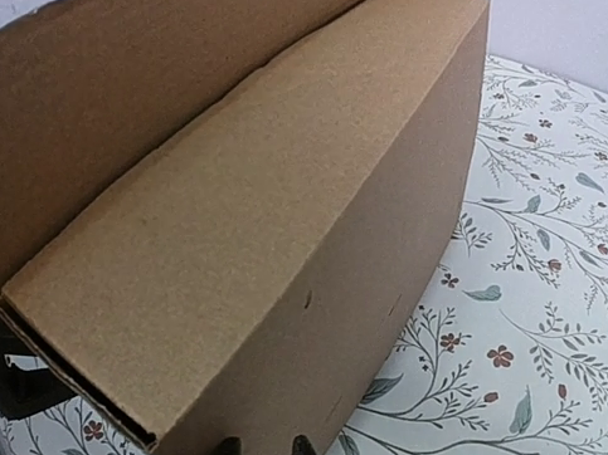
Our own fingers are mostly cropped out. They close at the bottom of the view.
sideways move needed to align with the box near (194, 171)? No need to be exact. Write numbers in words. Answer: Left eighteen millimetres
Which way in the onboard image, up or down, gets the tool pointing at the box near (194, 171)? Answer: Up
How far ahead of your fingertips is the box near (194, 171), counting only the way the gripper faces? No need to be exact. Write numbers in words. Answer: Forty-five millimetres
